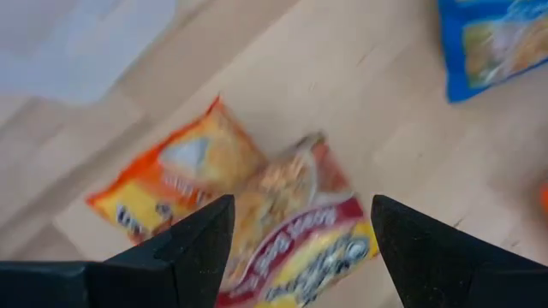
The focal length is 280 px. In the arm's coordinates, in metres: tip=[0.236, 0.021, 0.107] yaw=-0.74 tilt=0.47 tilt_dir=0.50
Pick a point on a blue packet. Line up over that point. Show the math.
Blue packet: pixel (493, 29)
Where the gripper would land: (279, 197)
Gap right in the image ≈ 0.179 m
Gap up in the image ≈ 0.130 m
Image right, in the arm's axes = (cos(yaw), sin(yaw)) = (cos(-0.74), sin(-0.74)) = (0.738, -0.674)
Image up, in the arm's axes = (-sin(yaw), cos(yaw)) = (0.674, 0.738)
Move = gap right × image right + gap up × image up = 0.179 × (0.738, -0.674) + 0.130 × (0.674, 0.738) = (0.220, -0.025) m
New position = tip + move = (0.236, 0.021) + (0.220, -0.025) = (0.456, -0.004) m
Length of the move = √(0.220² + (-0.025)²) = 0.221 m
Lined up before the move (within 0.02 m)? 0.221 ≥ 0.02, so no
